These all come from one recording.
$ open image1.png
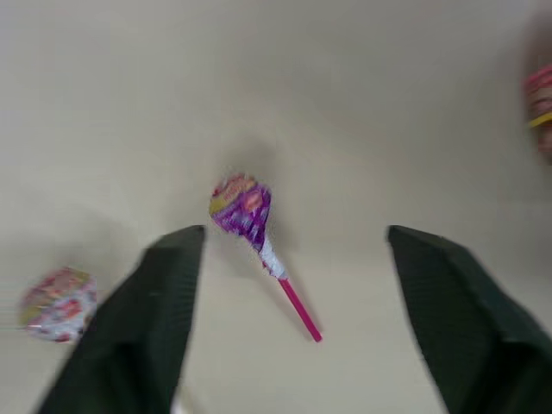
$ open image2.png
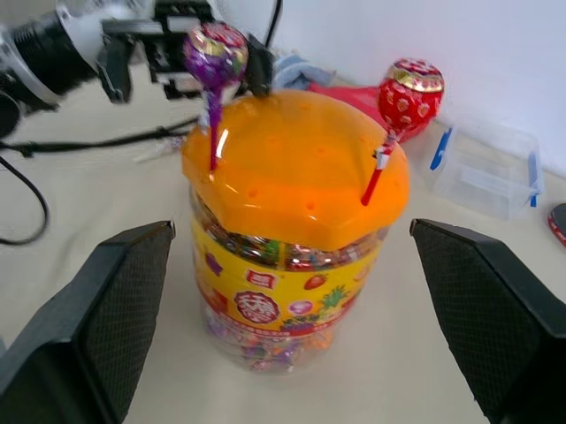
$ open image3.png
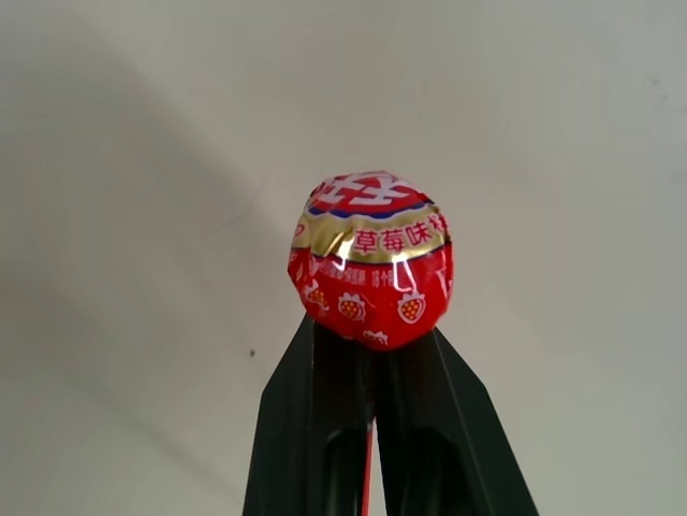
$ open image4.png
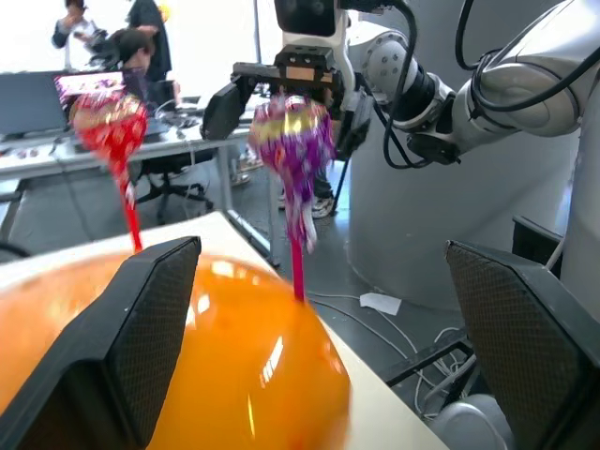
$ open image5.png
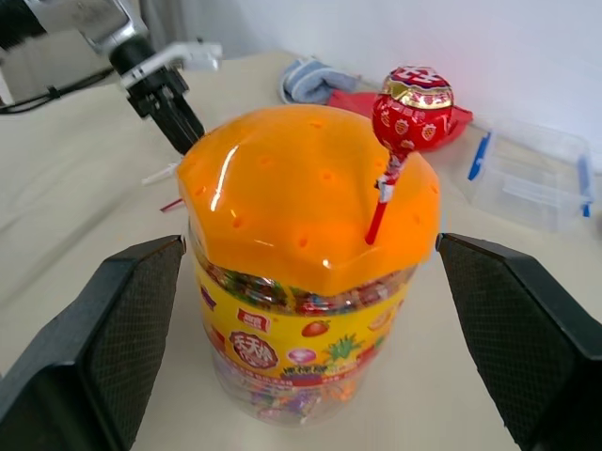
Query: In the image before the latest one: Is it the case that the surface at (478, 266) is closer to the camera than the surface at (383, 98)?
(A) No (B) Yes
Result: B
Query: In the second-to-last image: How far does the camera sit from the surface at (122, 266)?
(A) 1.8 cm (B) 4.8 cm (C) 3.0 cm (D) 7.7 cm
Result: D
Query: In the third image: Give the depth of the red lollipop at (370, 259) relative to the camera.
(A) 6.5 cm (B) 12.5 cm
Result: A
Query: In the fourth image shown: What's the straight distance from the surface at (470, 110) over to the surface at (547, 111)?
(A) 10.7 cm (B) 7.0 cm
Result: B
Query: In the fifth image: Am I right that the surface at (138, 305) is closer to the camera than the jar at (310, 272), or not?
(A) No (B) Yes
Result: B
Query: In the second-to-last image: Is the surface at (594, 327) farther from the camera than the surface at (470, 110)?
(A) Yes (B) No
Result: B
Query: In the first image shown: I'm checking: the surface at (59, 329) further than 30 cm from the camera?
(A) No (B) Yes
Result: A
